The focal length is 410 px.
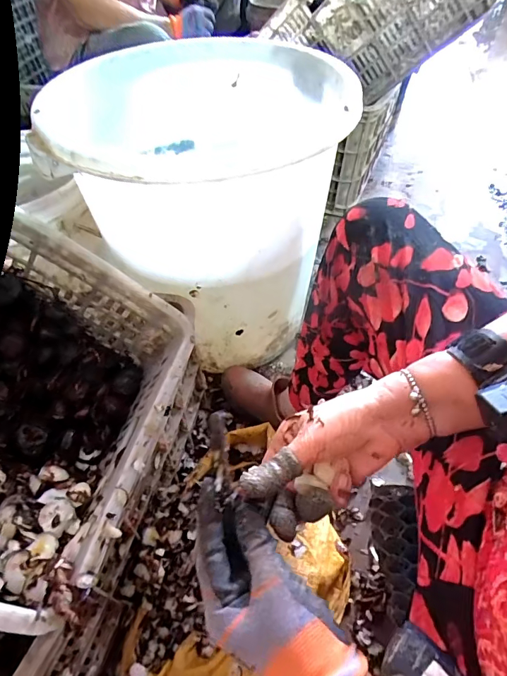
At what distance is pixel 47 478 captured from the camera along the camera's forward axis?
484 millimetres

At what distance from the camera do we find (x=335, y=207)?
1238mm

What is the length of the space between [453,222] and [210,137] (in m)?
0.790

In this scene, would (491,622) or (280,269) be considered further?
(280,269)

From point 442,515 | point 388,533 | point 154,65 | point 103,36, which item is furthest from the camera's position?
point 103,36

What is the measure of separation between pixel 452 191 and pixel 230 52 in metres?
0.902

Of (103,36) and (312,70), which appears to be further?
(103,36)

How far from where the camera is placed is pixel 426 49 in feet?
3.043

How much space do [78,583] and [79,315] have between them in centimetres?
35.0

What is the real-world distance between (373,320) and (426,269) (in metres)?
0.075

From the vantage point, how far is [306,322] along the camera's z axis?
1.982 ft

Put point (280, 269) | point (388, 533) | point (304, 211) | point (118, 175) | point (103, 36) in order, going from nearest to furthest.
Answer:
point (388, 533) → point (118, 175) → point (304, 211) → point (280, 269) → point (103, 36)

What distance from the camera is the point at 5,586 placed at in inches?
14.96

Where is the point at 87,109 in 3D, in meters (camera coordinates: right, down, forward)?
(-0.298, -0.410, 0.738)

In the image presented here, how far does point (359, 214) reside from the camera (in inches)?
18.51

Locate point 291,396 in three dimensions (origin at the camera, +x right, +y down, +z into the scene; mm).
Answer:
(63, 97, 688)

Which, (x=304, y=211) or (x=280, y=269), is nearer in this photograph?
(x=304, y=211)

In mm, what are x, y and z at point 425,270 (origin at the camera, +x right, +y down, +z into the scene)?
(174, -68, 418)

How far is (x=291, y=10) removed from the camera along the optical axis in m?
0.954

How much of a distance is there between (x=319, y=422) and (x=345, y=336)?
9.98 inches

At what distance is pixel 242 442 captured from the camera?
68.3 cm

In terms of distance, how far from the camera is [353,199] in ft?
4.008

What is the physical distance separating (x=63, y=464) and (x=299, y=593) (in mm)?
371
